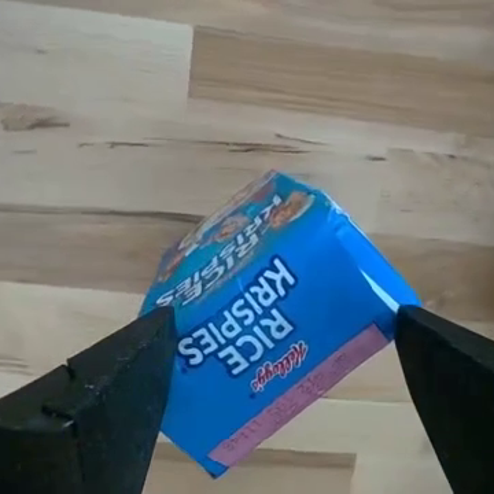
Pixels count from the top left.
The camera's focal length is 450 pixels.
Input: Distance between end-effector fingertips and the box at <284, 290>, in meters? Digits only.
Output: 0.010
